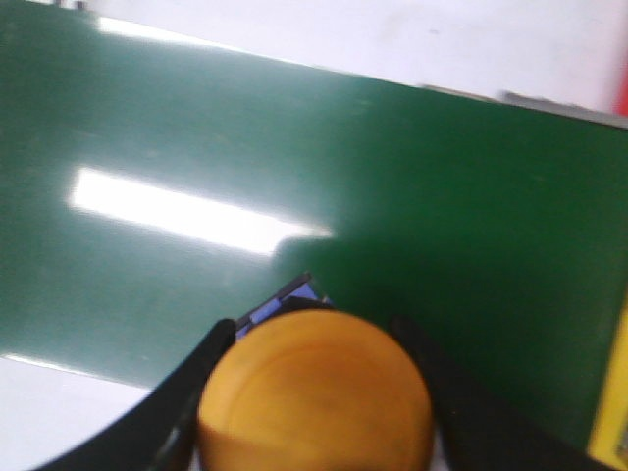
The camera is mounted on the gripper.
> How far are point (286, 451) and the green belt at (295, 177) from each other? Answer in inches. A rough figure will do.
6
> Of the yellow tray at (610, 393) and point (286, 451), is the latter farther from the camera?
No
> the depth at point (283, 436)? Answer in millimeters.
70
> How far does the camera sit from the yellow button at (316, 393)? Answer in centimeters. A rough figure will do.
7
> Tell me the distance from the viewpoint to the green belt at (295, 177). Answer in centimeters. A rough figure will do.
20
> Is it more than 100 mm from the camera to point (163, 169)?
Yes
